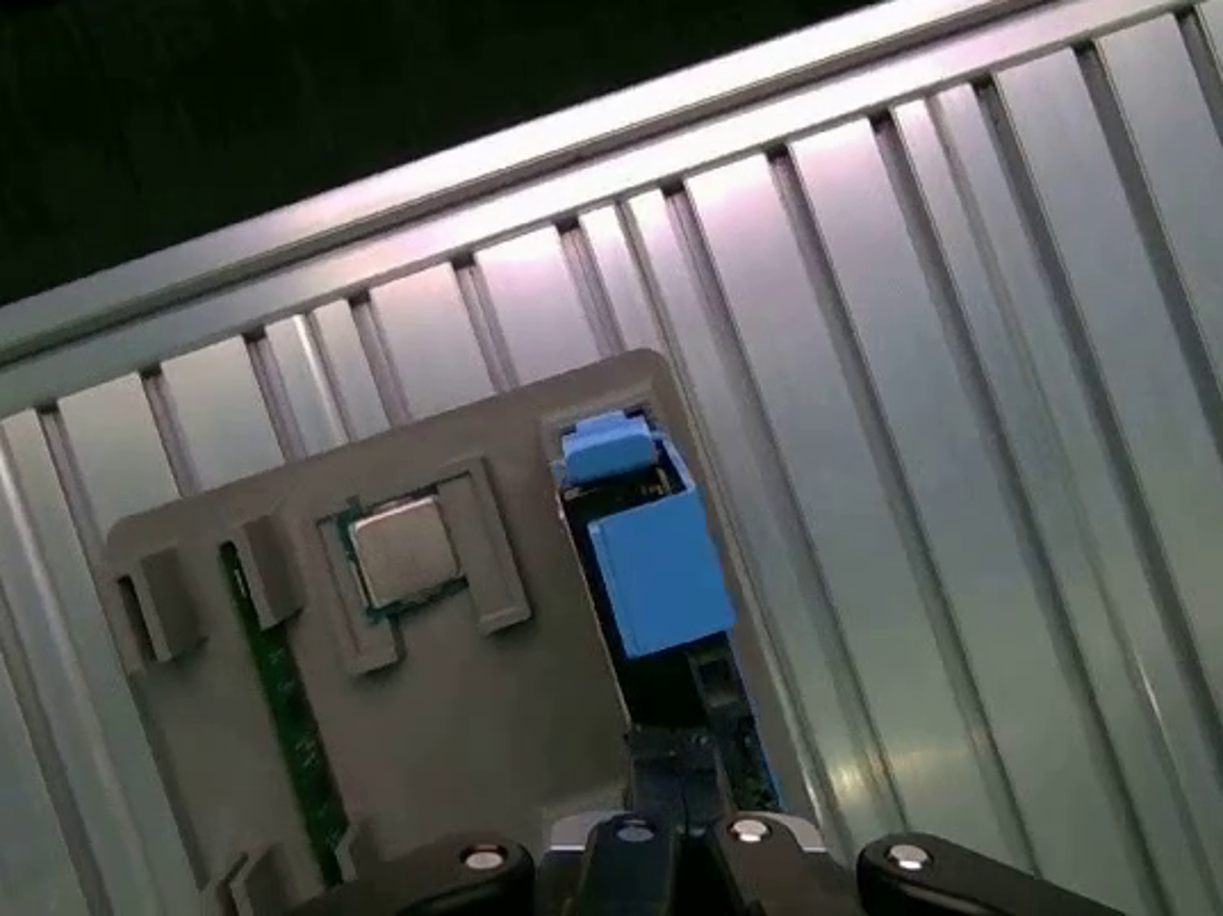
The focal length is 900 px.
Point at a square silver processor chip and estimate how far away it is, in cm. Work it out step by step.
Location: (404, 550)
Endpoints: (358, 566), (450, 538)
Size in the image = sqrt((450 - 358)^2 + (566 - 538)^2) = 96 px
Real size ≈ 3.1 cm
Depth = focal length * real size / size in the image = 900 * 3.1 / 96 = 29.1 cm
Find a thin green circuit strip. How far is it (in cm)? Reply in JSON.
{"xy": [304, 755], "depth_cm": 29.6}
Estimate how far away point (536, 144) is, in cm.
32.2
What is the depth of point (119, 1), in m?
1.152
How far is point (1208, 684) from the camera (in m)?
0.323
